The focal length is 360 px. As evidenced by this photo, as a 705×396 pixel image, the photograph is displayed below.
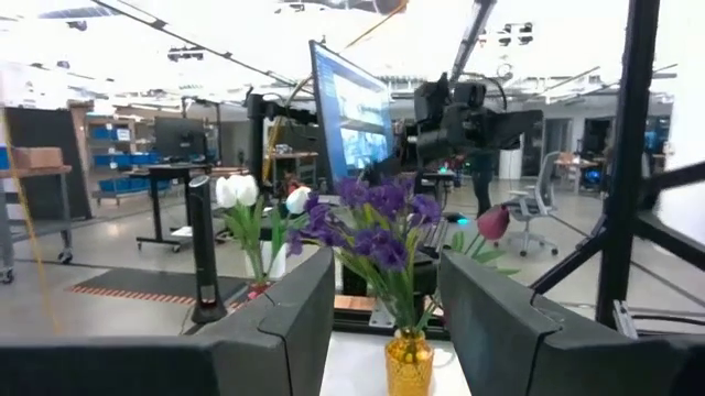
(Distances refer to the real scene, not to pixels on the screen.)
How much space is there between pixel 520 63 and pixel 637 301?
3266 mm

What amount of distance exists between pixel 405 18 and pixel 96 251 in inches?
178.30

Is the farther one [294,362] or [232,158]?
[232,158]

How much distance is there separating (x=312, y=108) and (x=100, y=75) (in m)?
5.218

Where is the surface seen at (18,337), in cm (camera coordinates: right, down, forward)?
(-217.3, 87.7, 227.8)

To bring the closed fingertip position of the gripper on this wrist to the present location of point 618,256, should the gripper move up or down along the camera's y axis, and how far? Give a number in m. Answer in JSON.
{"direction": "down", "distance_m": 0.079}

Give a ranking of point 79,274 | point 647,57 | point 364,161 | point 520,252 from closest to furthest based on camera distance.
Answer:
point 647,57, point 364,161, point 79,274, point 520,252

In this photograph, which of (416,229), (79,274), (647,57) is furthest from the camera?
(79,274)

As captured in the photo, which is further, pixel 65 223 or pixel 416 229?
pixel 65 223

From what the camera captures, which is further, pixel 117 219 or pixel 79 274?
pixel 117 219

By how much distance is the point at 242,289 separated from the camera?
300.3cm

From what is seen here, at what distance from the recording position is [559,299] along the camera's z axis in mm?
2802

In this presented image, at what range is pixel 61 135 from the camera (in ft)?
15.579

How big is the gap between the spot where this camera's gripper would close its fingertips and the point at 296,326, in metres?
0.052

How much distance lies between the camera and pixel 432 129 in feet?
1.979

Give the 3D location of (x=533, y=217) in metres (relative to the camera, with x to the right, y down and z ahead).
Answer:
(1.901, 0.171, 3.791)

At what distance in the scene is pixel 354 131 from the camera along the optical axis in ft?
3.857

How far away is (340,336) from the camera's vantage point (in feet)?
2.344

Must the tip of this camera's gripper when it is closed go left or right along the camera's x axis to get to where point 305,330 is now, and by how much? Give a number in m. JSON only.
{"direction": "left", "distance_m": 0.020}

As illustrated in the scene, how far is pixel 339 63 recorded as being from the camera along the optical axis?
111.6 cm

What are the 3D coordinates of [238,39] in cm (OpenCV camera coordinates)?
(-140.0, -194.1, 423.6)

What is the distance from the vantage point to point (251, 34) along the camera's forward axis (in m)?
4.227

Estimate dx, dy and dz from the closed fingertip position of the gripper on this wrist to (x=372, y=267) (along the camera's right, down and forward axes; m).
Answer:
(0.013, 0.069, 0.361)

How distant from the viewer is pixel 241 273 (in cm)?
338.1

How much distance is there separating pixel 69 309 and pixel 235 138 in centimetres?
333.7

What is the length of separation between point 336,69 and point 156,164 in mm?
3658

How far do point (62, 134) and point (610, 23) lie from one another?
7269 mm
